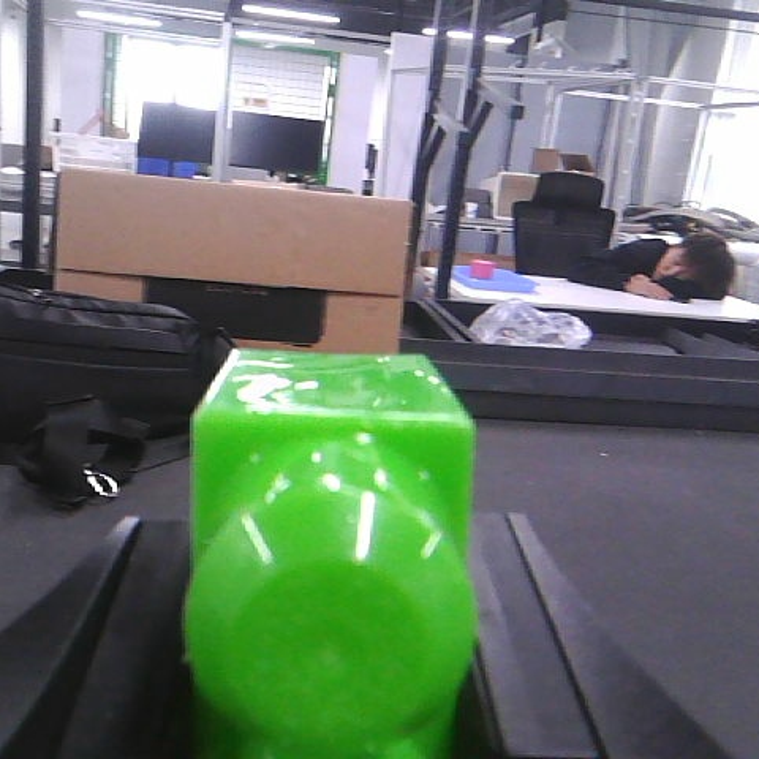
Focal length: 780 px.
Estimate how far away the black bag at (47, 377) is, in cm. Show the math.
Physical size ≈ 19.8 cm
Opposite edges: (11, 462), (84, 295)
Size in the image = √((84 - 11)² + (462 - 295)²) = 182 px
Depth = focal length × physical size / size in the image = 780 × 19.8 / 182 = 84.9 cm
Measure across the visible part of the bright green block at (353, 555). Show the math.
Physical size ≈ 2.9 cm
Opposite edges: (193, 555), (465, 555)
Size in the image = 465 - 193 = 272 px
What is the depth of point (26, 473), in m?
0.74
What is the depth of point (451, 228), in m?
2.08
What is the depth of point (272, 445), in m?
0.09
